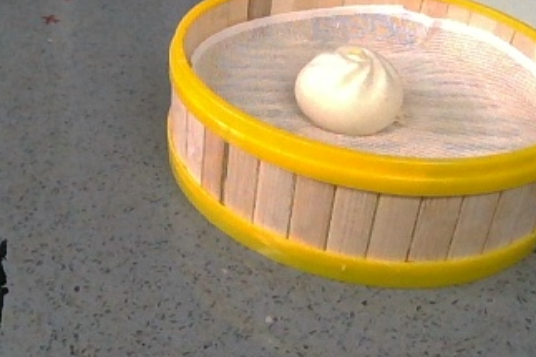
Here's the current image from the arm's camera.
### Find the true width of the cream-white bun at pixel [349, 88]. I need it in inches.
about 2.2in

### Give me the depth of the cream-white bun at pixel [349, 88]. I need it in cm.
about 34.3cm

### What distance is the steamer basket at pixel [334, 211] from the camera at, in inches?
about 11.1in

